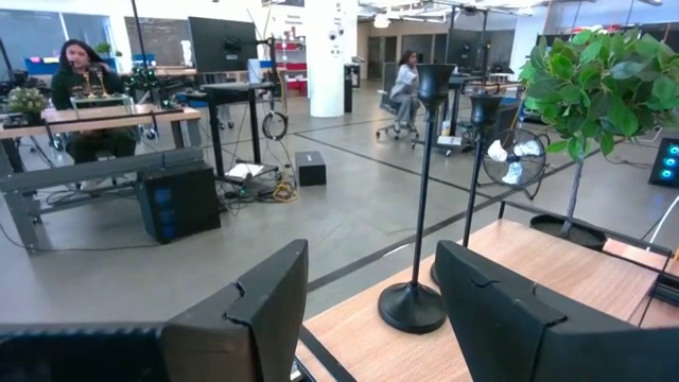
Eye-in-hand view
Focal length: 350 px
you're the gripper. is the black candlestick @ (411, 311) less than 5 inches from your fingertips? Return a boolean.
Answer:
False
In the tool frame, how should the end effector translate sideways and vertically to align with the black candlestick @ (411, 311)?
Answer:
2.1 inches right, 6.3 inches down
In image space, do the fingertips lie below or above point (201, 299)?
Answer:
Above
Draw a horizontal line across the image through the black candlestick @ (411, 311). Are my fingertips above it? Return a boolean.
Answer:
True
